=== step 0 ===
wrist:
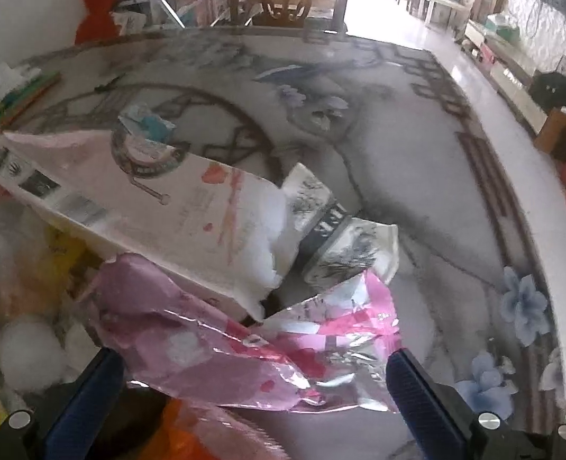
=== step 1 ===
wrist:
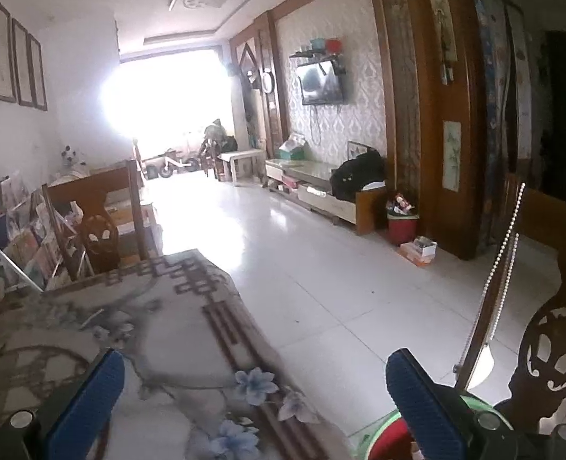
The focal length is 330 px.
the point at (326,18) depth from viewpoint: 2744 mm
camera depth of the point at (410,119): 2216 mm
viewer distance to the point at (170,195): 4544 mm
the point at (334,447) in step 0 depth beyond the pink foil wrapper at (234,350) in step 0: 27 mm
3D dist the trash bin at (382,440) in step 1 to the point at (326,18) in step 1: 3394 mm
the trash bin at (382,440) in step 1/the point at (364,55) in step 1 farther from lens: The point at (364,55) in step 1
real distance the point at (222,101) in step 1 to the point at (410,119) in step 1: 3739 mm
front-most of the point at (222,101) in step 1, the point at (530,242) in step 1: The point at (530,242) in step 1
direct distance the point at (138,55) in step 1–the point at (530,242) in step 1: 5557 mm
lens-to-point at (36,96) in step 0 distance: 363 mm
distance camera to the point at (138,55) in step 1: 4239 mm
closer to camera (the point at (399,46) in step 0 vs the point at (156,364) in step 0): The point at (156,364) in step 0
